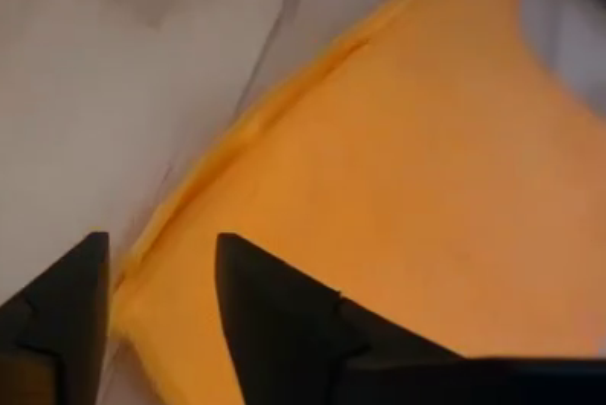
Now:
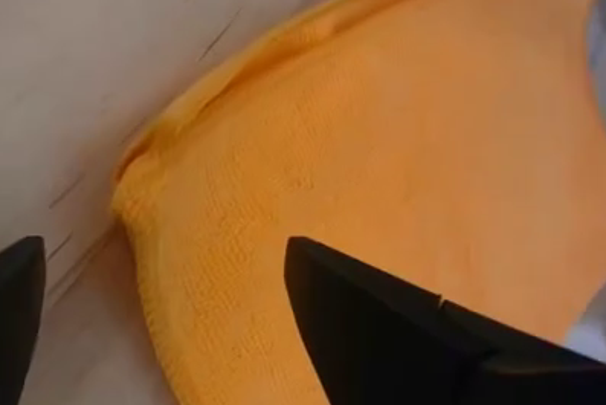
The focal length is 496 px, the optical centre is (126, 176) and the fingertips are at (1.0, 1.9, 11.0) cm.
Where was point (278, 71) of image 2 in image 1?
[223, 178]
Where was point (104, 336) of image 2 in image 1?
out of view
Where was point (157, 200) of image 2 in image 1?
[140, 312]
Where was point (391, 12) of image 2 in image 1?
[316, 92]
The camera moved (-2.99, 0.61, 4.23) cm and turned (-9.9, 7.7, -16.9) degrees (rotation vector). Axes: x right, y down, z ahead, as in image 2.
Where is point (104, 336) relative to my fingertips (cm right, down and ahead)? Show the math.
Match in image 1: out of view, so can't triangulate
Depth by eye ≈ 12.6 cm
Right of the camera = (x - centre x) · depth / focal length = (104 - 126) · 12.6 / 496 = -0.6 cm
Down from the camera = (y - centre y) · depth / focal length = (336 - 176) · 12.6 / 496 = 4.1 cm
From the fingertips = (right, down, depth) - fingertips = (-0.6, 4.1, 12.6) - (1.0, 1.9, 11.0) = (-1.6, 2.2, 1.6) cm
Between the fingers? no
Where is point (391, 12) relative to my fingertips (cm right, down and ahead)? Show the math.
Match in image 1: (316, 92)
Lens distortion: small
Without the rotation = (316, 92) rotated by (9.9, -7.7, 16.9) degrees = (277, 57)
Shift in x = 277 - 391 = -114 px
Pixels from centre = 277 - 126 = 151 px
Depth = (focal length · move right - pixels from centre · move ahead) / shift = (496 · (-2.99) - 151 · 4.23) / (-114) = (-1483.04 - 638.73) / (-114) = -2121.77 / (-114) = 18.6 cm
Right of the camera ≈ 10.1 cm
Down from the camera ≈ -6.2 cm
From the fingertips = (right, down, depth) - fingertips = (10.1, -6.2, 18.6) - (1.0, 1.9, 11.0) = (9.1, -8.1, 7.6) cm
Between the fingers? no
